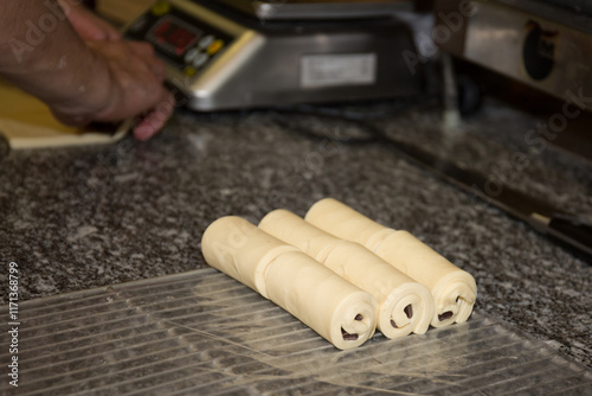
Let me know the length of the white label on machine. Measure in m. Answer: About 0.08 meters, I think.
Estimate the distance from the camera to the scale display screen. Measure in m. Answer: Looks like 1.36 meters.
What is the distance between the camera and the white label on machine? Measure in m. Answer: Maybe 1.34 meters.
